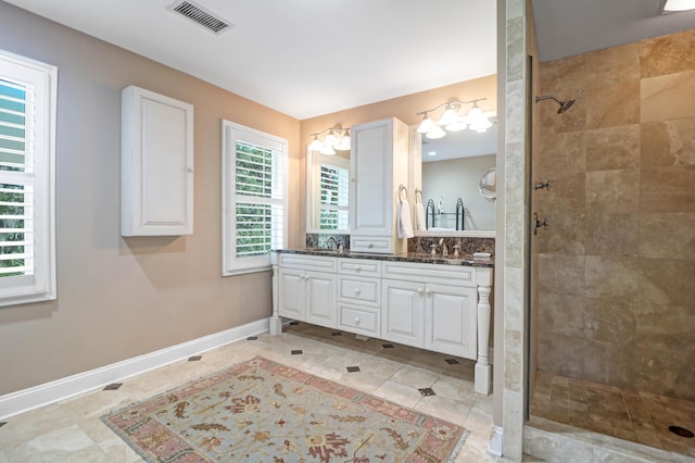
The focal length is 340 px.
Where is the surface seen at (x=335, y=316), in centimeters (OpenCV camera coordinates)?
(-11, 78, 308)

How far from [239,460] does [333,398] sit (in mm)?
734

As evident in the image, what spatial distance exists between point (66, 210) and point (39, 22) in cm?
120

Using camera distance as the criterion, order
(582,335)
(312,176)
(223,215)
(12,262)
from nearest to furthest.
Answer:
1. (12,262)
2. (582,335)
3. (223,215)
4. (312,176)

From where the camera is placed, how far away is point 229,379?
246cm

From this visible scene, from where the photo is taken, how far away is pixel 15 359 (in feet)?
6.71

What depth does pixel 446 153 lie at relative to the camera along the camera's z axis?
315 cm

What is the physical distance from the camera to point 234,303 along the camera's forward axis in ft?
11.0

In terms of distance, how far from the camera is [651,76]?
2.26 metres

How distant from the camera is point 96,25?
87.9 inches

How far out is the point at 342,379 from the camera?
8.20 feet

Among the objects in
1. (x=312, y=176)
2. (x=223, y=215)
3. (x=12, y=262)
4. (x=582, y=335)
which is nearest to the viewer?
(x=12, y=262)

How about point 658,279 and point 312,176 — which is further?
point 312,176

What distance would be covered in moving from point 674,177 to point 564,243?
0.75 meters

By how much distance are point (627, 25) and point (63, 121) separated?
145 inches

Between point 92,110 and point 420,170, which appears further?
point 420,170

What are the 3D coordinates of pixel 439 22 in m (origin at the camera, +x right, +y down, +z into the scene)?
(0.59, -1.35, 2.17)

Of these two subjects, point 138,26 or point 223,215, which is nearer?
point 138,26

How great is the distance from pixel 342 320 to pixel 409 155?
1.70 meters

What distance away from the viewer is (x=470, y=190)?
3016 mm

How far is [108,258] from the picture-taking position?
2439mm

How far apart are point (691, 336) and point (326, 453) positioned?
2.40m

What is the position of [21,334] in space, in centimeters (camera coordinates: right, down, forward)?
(-201, 63, 207)
